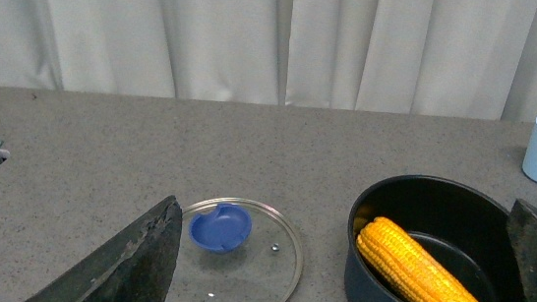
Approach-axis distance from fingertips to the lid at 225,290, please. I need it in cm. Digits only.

18.2

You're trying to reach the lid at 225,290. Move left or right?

left

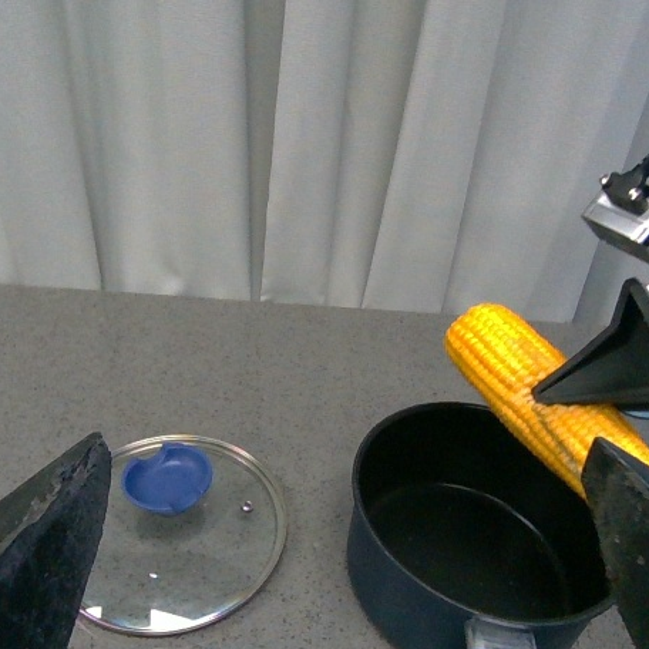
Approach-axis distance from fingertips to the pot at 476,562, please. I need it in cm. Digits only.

19.6

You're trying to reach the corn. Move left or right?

right

